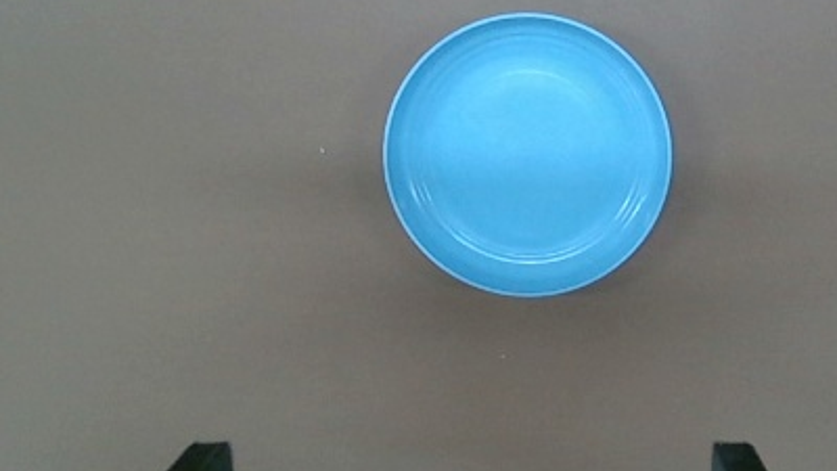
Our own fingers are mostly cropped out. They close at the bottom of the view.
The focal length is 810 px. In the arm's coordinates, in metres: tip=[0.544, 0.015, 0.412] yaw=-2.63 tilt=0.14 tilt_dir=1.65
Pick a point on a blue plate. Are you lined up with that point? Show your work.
Blue plate: pixel (530, 155)
Spot straight below the gripper: (544, 117)
Gap right in the image ~ -0.010 m
Gap up in the image ~ -0.026 m
Image right, in the arm's axes = (cos(yaw), sin(yaw)) = (cos(-2.63), sin(-2.63)) = (-0.872, -0.490)
Image up, in the arm's axes = (-sin(yaw), cos(yaw)) = (0.490, -0.872)
Move = gap right * image right + gap up * image up = -0.010 * (-0.872, -0.490) + (-0.026) * (0.490, -0.872) = (-0.004, 0.028) m
Target = tip + move = (0.544, 0.015) + (-0.004, 0.028) = (0.540, 0.043) m
Distance to move = sqrt((-0.004)**2 + 0.028**2) = 0.028 m
Lined up (within 0.02 m)? 0.028 >= 0.02, so no
